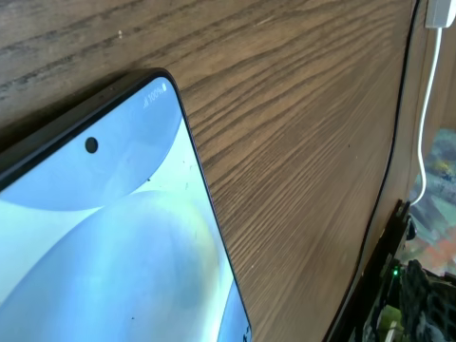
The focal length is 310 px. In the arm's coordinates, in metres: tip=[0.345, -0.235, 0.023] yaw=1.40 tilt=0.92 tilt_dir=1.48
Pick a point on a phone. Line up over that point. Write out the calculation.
Phone: pixel (91, 260)
Going straight down, the gripper lands at: (191, 245)
Gap right in the picture ~ -0.035 m
Gap up in the picture ~ 0.016 m, after correcting for the viewing angle (in raw pixels, the point is below the landing spot)
Picture right, in the arm's axes = (cos(yaw), sin(yaw)) = (cos(1.40), sin(1.40)) = (0.170, 0.985)
Picture up, in the arm's axes = (-sin(yaw), cos(yaw)) = (-0.985, 0.170)
Move = gap right * picture right + gap up * picture up = -0.035 * (0.170, 0.985) + 0.016 * (-0.985, 0.170) = (-0.022, -0.032) m
New position = tip + move = (0.345, -0.235) + (-0.022, -0.032) = (0.323, -0.267) m
Length of the move = sqrt((-0.022)**2 + (-0.032)**2) = 0.039 m
Lined up before the move (within 0.02 m)? 0.039 >= 0.02, so no
